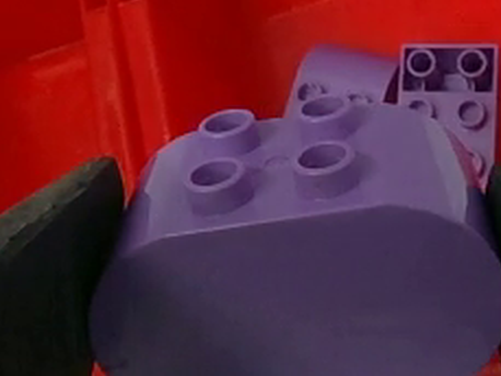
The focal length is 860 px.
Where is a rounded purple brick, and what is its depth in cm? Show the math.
Pixel: (298, 267)
Opposite edges: (95, 292), (487, 238)
Span in the image = sqrt((487 - 95)**2 + (292 - 238)**2) = 396 px
Physical span ~ 5.5 cm
Distance = focal length * physical span / span in the image = 860 * 5.5 / 396 = 11.9 cm
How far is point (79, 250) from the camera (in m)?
0.124
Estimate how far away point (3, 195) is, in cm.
31.6
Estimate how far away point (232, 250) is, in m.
0.116
